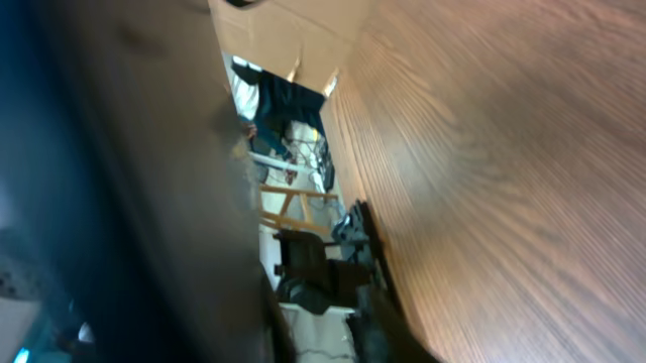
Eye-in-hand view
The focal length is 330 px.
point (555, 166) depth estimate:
29.1 centimetres
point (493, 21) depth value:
40.6 centimetres
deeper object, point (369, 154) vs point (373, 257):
point (369, 154)
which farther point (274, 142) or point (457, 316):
point (274, 142)
